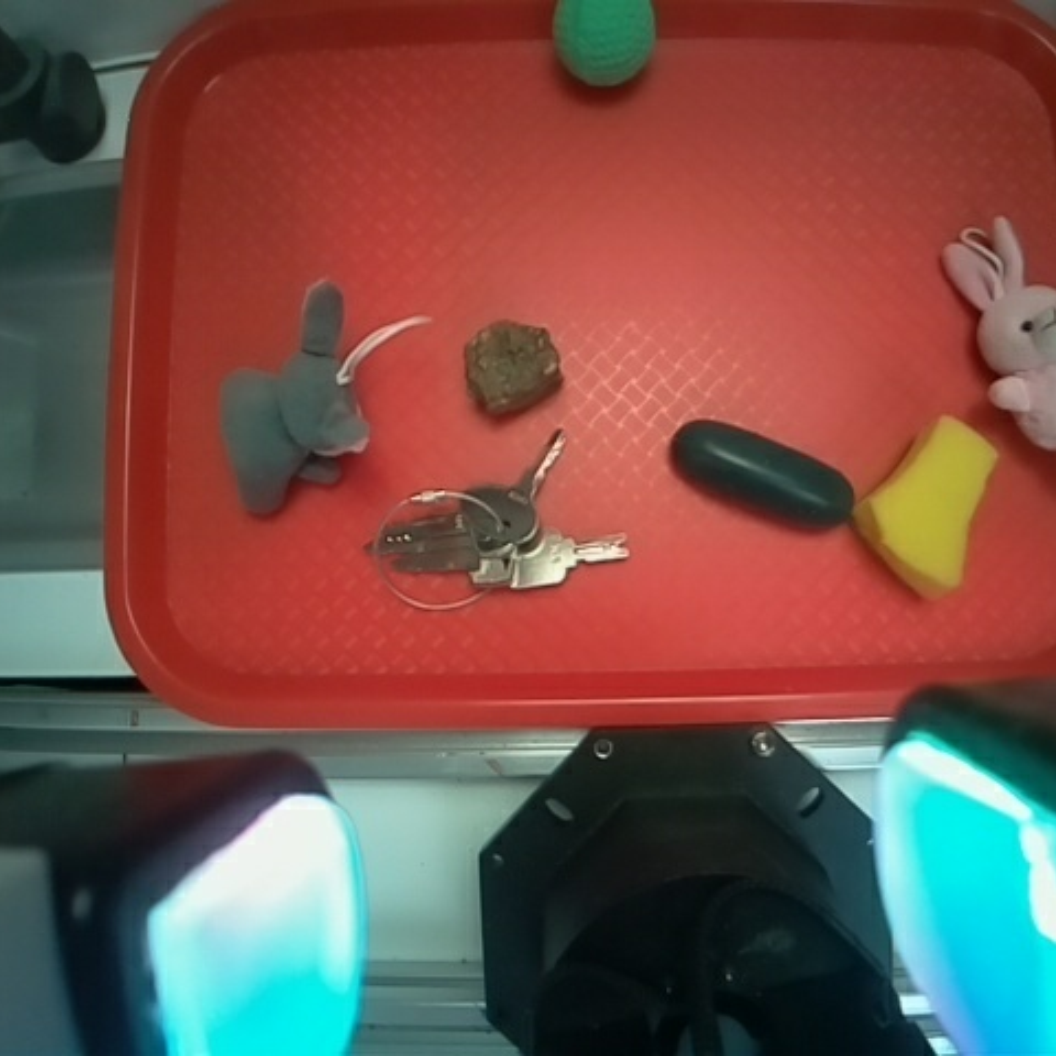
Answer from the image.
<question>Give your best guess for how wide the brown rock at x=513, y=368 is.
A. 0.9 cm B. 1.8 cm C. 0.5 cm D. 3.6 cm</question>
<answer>D</answer>
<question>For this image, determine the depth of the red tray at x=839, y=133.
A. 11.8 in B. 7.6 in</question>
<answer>A</answer>
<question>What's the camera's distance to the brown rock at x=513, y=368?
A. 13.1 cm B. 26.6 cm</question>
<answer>B</answer>
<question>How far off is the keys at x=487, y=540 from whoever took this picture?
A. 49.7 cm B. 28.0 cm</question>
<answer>B</answer>
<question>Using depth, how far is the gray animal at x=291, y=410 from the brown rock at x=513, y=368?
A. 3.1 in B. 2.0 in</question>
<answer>A</answer>
